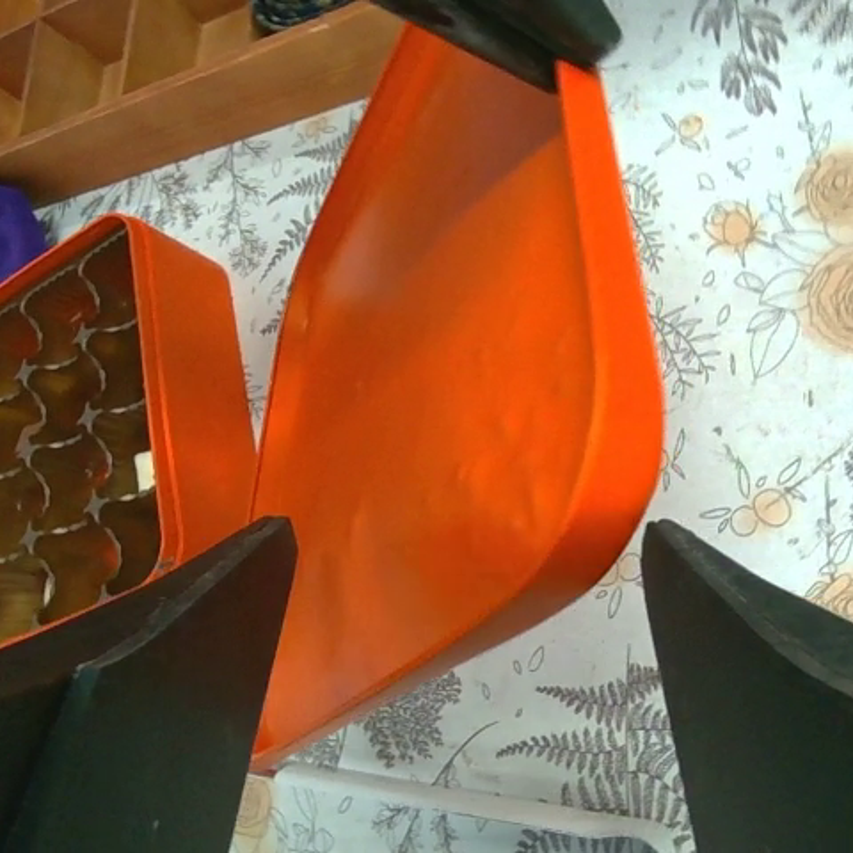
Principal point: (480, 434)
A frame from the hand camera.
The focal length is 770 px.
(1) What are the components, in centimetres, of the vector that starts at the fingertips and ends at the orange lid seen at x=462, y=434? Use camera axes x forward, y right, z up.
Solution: (-1.7, -0.1, 1.9)
